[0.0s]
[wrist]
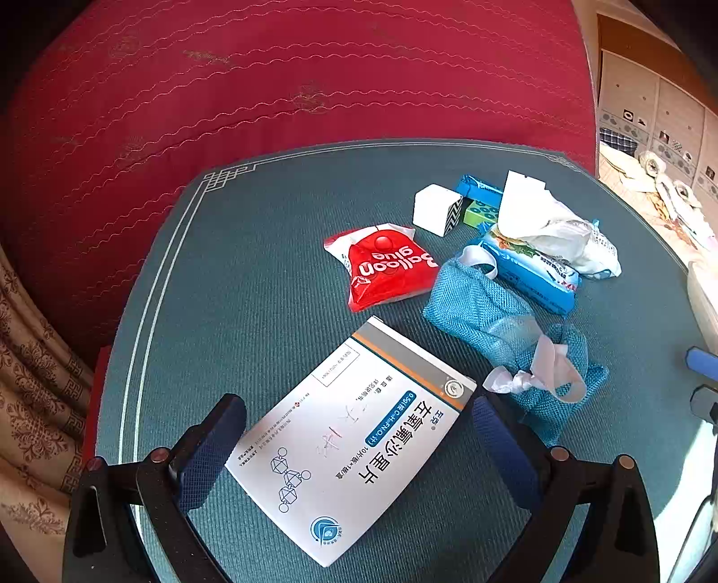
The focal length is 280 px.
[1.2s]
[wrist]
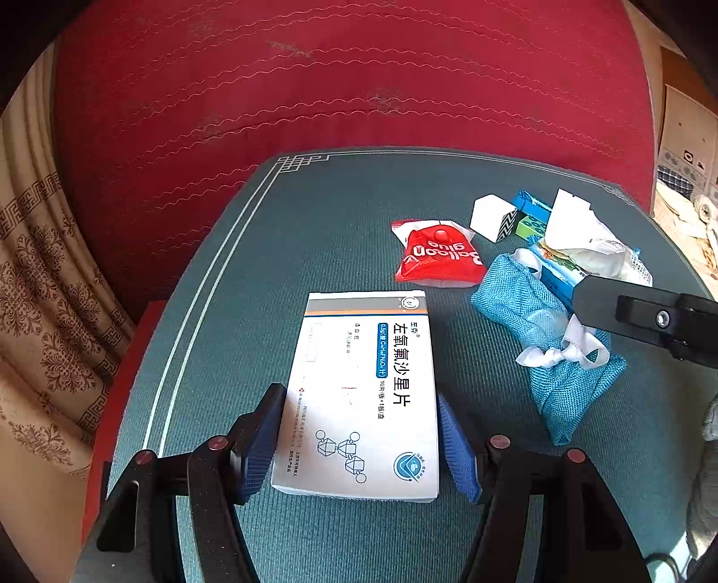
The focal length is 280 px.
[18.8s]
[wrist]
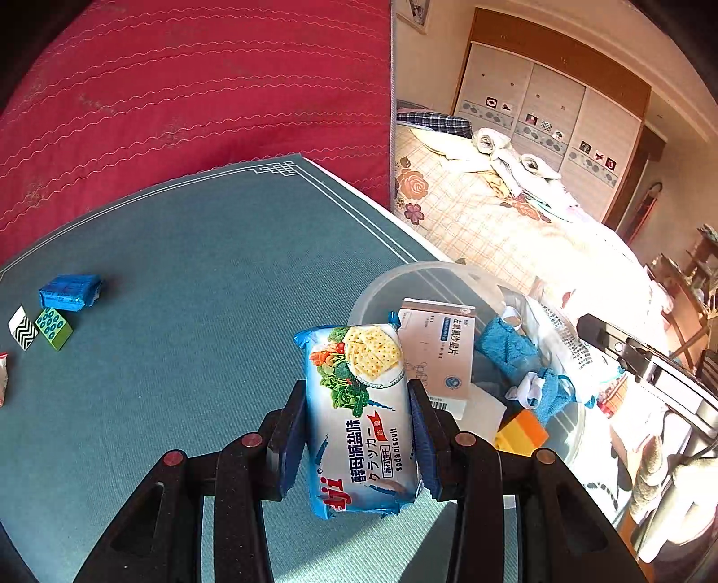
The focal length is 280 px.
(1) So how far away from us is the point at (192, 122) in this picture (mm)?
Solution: 355
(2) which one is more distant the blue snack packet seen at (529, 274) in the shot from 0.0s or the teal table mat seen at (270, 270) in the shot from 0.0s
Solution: teal table mat
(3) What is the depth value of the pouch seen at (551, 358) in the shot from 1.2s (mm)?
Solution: 110
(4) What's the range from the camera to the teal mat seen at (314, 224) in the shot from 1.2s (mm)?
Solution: 247
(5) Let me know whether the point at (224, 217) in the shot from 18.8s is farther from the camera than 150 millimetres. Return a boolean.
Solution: True
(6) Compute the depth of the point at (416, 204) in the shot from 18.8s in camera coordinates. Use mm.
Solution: 916
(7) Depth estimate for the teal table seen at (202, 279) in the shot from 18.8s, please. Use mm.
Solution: 237
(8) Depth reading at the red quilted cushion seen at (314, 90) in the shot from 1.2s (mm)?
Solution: 340
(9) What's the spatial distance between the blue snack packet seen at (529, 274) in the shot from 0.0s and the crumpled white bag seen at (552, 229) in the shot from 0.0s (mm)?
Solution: 36
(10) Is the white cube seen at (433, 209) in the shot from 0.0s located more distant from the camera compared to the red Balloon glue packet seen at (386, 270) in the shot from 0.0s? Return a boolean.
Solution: True
